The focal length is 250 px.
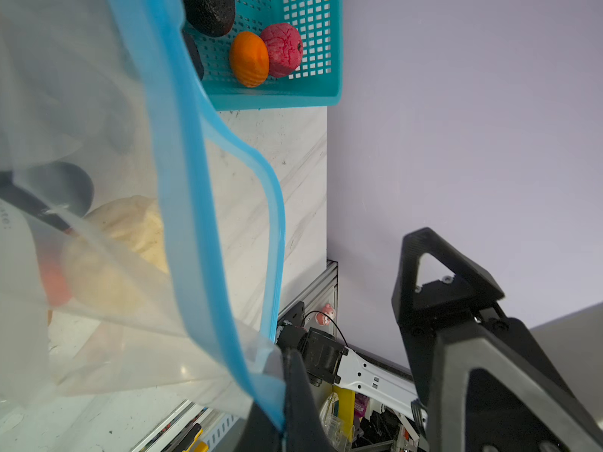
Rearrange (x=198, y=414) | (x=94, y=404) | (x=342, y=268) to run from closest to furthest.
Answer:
(x=94, y=404), (x=198, y=414), (x=342, y=268)

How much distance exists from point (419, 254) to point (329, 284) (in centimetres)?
64.9

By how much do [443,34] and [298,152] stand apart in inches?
14.82

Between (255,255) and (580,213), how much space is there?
640 mm

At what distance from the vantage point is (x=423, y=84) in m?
0.583

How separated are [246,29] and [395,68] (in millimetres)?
380

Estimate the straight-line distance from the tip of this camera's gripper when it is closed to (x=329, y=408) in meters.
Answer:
0.937

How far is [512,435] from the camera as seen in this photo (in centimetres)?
11.9

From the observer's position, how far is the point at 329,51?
1.400 ft

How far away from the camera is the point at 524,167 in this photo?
547mm

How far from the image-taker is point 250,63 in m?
0.342

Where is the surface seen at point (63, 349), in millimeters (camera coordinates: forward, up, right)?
(237, -114, -234)

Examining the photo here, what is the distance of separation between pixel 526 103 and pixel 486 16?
17.3 centimetres

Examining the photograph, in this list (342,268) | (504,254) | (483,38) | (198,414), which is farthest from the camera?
(342,268)

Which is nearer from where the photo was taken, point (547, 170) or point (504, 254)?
point (547, 170)

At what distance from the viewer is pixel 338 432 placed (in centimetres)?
87.6

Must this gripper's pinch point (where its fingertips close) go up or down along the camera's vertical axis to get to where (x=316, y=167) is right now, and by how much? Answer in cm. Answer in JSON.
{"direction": "up", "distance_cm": 18.5}

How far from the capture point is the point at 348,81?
0.654 m

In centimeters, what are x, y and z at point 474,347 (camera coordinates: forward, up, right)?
(10.2, -4.3, 6.6)

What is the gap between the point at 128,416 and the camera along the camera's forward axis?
11.81 inches

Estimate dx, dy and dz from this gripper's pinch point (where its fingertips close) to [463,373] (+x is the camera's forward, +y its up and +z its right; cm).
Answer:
(1.3, -0.6, 7.1)

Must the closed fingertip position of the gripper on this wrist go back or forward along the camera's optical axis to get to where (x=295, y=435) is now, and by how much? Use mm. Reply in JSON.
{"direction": "back", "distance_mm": 35}

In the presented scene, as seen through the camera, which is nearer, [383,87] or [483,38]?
[483,38]

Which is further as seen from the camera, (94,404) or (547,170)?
(547,170)

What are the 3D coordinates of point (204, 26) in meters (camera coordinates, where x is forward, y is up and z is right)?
(0.284, 0.215, -0.112)

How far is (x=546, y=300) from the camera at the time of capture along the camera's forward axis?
0.597 m

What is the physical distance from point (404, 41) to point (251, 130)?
42.4 centimetres
